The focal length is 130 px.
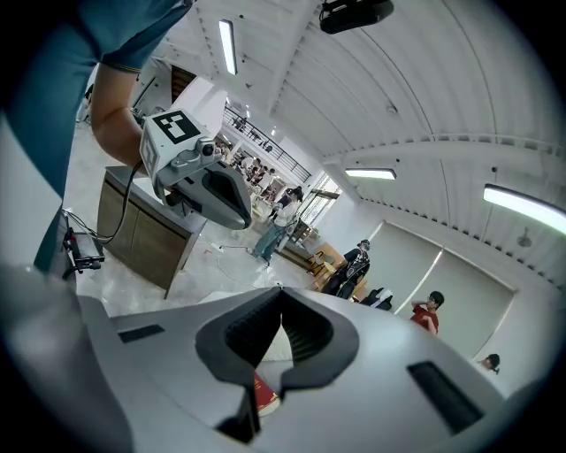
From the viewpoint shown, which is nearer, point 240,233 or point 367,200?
point 240,233

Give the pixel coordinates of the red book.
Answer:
(263, 395)

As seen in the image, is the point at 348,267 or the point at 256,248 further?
the point at 256,248

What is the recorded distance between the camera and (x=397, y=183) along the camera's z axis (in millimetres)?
2088

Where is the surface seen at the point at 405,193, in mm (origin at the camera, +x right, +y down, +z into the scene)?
(2464, -636, 2107)

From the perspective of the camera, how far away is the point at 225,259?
6.282ft

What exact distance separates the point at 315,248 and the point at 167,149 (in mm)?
4549

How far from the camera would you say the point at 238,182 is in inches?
7.17

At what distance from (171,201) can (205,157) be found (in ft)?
0.250

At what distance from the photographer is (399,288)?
212.2cm

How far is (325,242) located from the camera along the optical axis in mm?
4265

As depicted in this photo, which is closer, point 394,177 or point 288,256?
point 394,177

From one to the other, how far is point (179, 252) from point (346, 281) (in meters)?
2.326

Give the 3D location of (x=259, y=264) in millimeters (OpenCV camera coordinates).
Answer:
(-450, 757, 2428)

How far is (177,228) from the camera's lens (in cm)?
67.2

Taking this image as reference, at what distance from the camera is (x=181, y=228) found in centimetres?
67.6

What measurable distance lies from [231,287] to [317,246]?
336.1 centimetres

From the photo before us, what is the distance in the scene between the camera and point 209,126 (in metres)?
4.489
